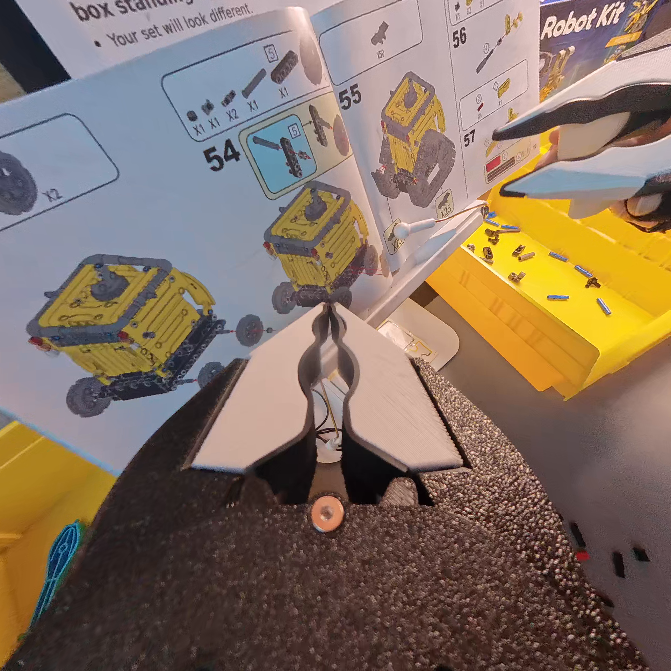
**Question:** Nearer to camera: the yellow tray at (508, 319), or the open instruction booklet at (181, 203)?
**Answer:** The open instruction booklet

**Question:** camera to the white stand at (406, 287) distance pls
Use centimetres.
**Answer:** Roughly 18.4 centimetres

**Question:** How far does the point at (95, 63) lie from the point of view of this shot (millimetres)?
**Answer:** Roughly 87 millimetres

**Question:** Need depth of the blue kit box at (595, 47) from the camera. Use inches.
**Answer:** Roughly 14.3 inches

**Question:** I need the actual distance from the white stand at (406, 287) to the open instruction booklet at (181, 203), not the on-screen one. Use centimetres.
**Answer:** Roughly 13.2 centimetres

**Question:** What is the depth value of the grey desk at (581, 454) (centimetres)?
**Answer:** Roughly 26.7 centimetres

